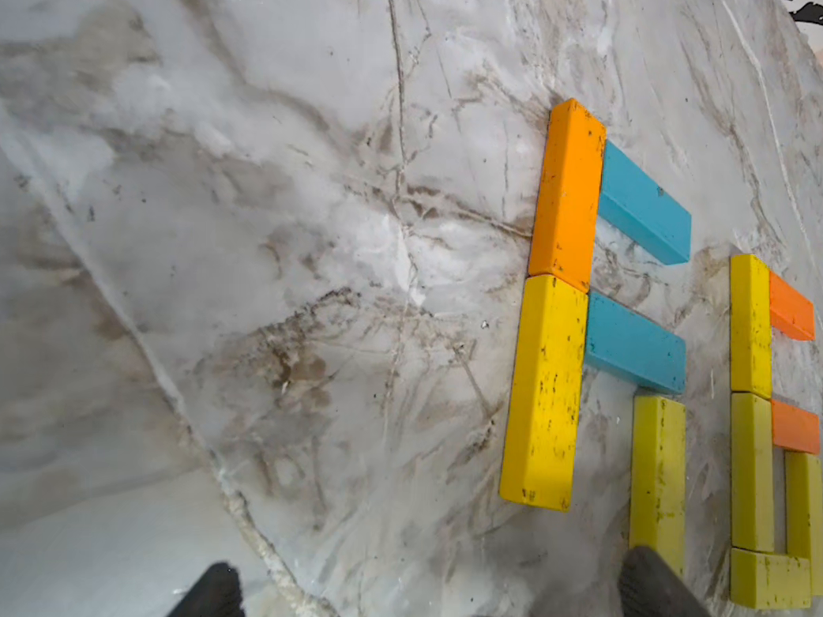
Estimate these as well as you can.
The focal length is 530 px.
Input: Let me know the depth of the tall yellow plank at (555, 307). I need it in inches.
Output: 9.1 in, roughly.
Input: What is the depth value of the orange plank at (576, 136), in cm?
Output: 25.8 cm from the camera.
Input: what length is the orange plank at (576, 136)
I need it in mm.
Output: Approximately 86 mm.
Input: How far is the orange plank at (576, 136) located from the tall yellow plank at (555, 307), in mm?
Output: The distance is about 83 mm.
